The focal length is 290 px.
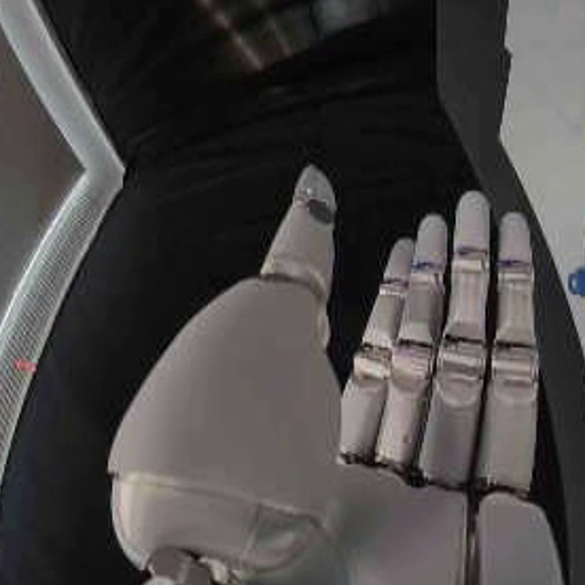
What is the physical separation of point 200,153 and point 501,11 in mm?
1306

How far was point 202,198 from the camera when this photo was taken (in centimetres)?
110.6

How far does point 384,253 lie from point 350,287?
4.46 inches

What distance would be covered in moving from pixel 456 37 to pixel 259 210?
0.70 m

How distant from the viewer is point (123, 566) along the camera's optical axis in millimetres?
541

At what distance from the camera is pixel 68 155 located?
50.56 inches

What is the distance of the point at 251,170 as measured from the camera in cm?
106.7

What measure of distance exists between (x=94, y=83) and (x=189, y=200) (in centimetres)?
97.4

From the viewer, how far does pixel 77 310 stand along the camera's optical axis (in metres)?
1.14

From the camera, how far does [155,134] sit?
141.5 centimetres

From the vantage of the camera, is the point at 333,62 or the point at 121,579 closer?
the point at 121,579

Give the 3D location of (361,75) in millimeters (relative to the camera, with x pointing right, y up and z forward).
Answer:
(263, 693, 992)

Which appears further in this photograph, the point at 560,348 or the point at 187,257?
the point at 187,257

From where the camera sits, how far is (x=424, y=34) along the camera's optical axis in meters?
0.81

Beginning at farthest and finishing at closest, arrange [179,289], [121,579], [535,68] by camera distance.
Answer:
[179,289], [121,579], [535,68]

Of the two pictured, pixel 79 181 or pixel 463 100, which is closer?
pixel 463 100

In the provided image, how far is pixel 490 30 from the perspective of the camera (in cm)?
26.5

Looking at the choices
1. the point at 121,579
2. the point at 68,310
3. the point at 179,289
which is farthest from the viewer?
the point at 68,310

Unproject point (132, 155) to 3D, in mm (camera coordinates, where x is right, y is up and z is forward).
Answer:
(-998, 673, 1557)

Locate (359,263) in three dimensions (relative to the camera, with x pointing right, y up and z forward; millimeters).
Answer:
(168, 59, 710)

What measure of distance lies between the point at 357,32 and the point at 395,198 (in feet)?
1.91

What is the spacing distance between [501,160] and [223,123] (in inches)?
49.91

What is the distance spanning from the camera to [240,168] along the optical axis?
3.608ft
